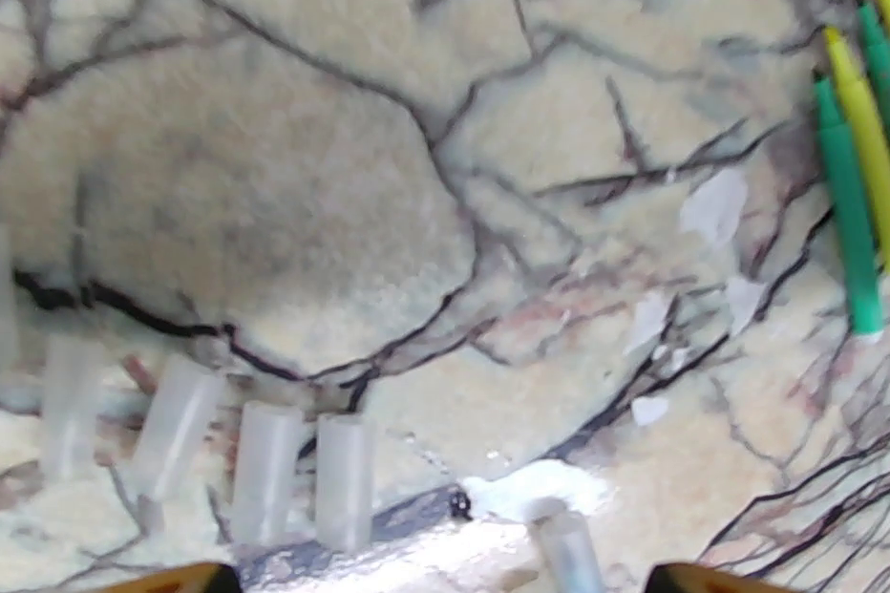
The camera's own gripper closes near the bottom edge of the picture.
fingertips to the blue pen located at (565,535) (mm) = 107
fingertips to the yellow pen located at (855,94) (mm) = 263
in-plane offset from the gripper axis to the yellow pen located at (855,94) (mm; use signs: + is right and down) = (194, -54)
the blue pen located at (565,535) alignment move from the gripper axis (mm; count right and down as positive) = (46, 71)
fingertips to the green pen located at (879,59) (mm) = 303
